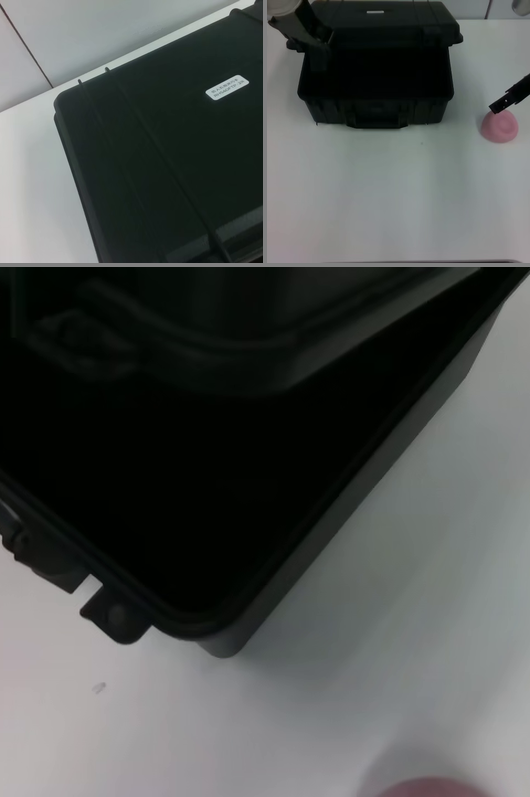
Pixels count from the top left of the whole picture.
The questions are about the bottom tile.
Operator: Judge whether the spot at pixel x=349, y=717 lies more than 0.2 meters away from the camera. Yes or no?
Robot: Yes
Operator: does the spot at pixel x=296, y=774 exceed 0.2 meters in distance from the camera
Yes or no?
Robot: Yes
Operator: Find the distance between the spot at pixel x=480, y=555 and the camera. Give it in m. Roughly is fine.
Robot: 0.31
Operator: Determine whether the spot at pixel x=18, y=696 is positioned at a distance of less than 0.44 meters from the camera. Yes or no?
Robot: Yes
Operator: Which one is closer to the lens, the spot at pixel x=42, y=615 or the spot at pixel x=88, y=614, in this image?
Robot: spot at pixel x=88, y=614
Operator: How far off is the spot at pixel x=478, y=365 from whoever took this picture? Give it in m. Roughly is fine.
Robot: 0.33
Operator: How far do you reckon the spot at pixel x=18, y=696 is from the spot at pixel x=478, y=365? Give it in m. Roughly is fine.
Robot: 0.26
